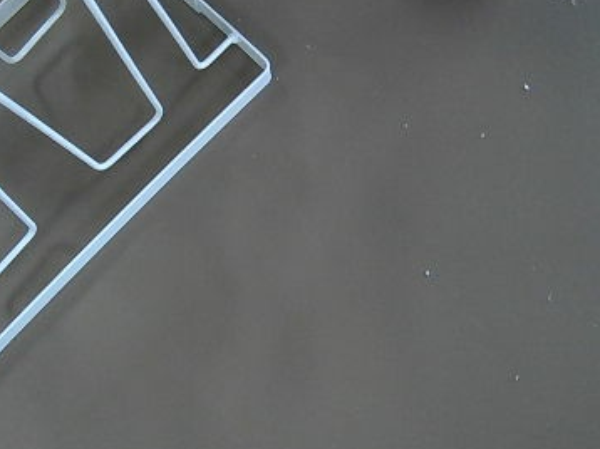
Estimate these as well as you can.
The point at <597, 156> appears at a camera distance of 16 inches.
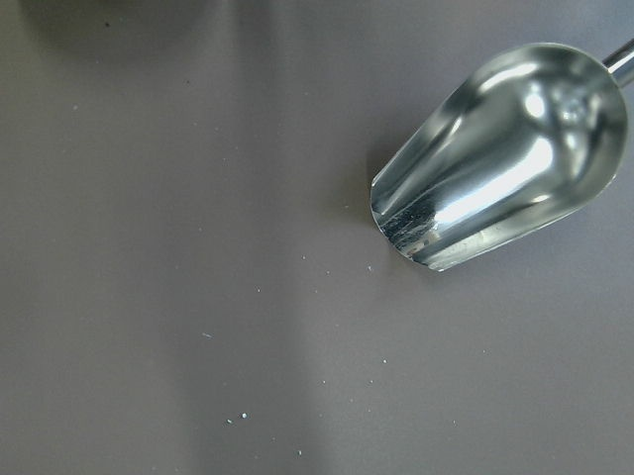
The metal scoop seen at <505, 159> appears at a camera distance of 10 inches.
